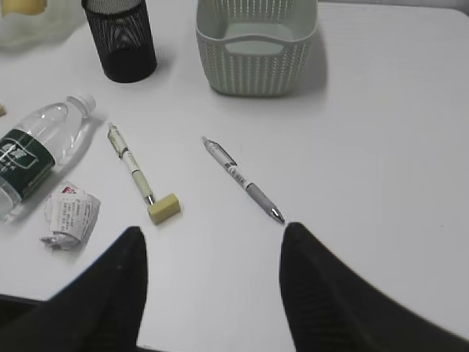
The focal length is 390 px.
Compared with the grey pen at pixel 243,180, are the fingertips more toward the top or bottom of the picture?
Bottom.
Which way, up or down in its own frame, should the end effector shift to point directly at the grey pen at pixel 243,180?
down
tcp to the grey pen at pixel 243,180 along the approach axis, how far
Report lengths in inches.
11.0
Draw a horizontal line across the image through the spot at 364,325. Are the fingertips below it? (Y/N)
N.
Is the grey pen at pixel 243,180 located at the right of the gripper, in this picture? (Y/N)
Y.
